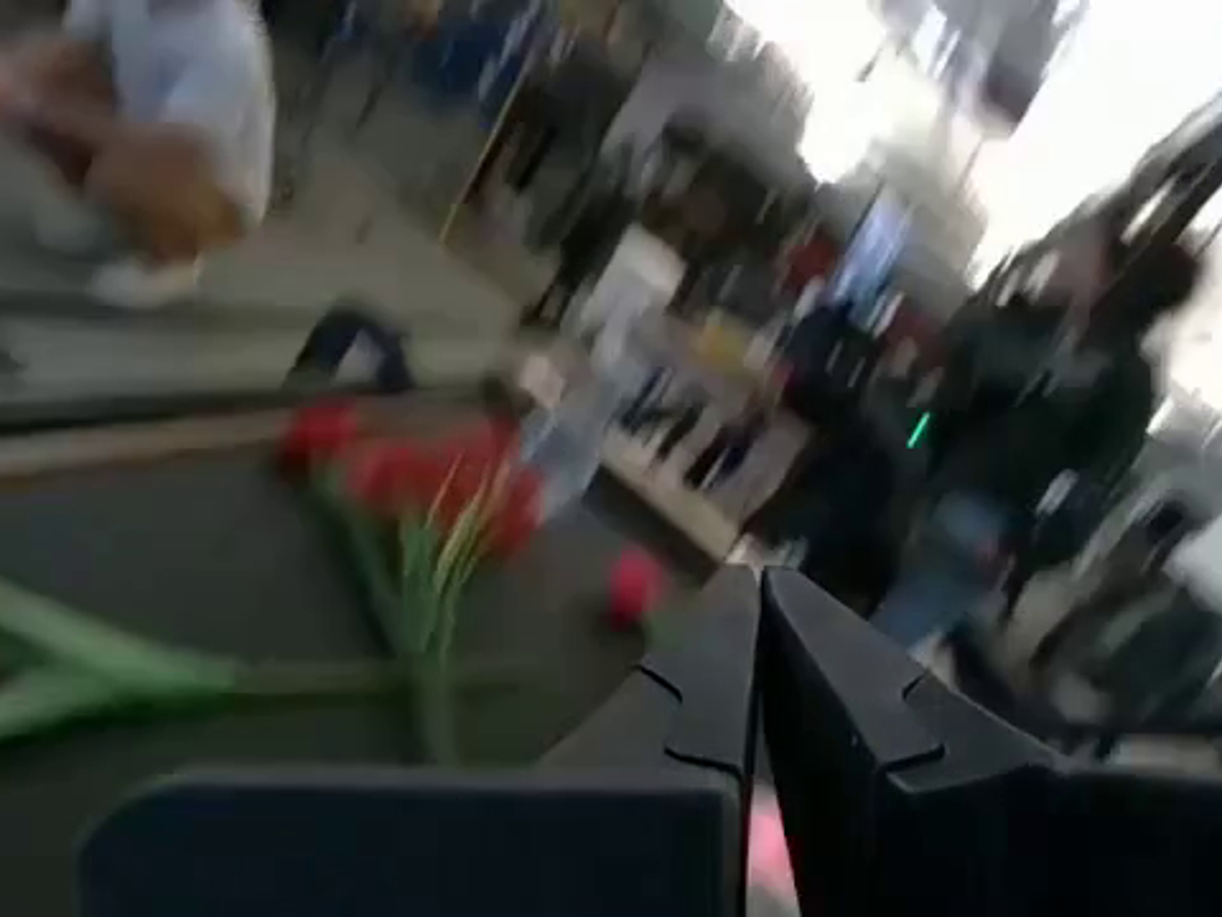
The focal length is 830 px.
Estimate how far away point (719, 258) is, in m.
4.26
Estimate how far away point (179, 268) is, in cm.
258.6
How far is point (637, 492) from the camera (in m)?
0.80
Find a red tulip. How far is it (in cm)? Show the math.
Location: (322, 431)
Edge pixels: (283, 445), (358, 420)
Size in pixels = sqrt((358 - 283)^2 + (445 - 420)^2) = 79 px
Actual size ≈ 4.7 cm
Depth = focal length * actual size / size in pixels = 830 * 4.7 / 79 = 49.4 cm
